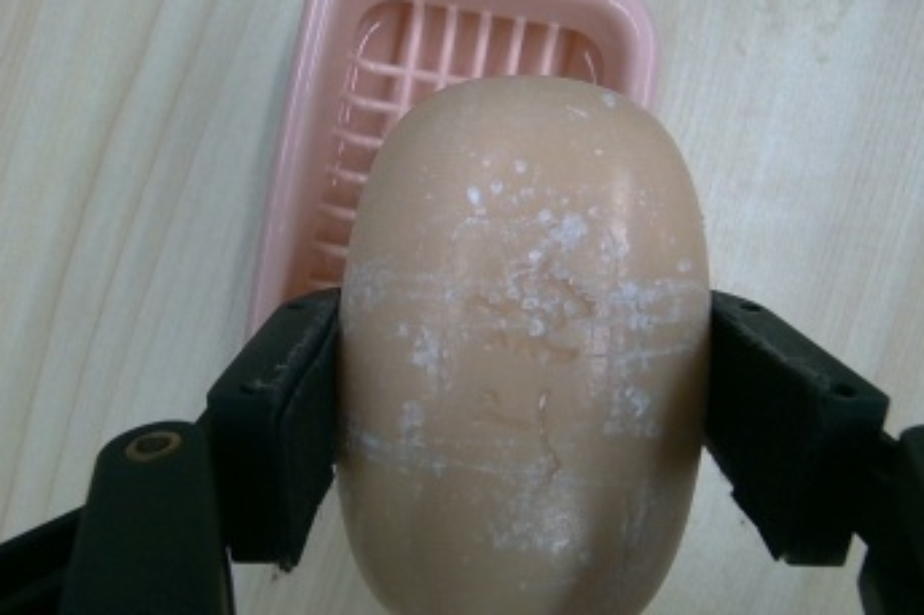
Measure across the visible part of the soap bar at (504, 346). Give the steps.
Real size ≈ 5.2 cm
Opposite edges: (342, 346), (707, 346)
Apparent size = 707 − 342 = 365 px
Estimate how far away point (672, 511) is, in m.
0.08
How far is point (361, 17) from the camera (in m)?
0.14
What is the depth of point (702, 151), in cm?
16.7
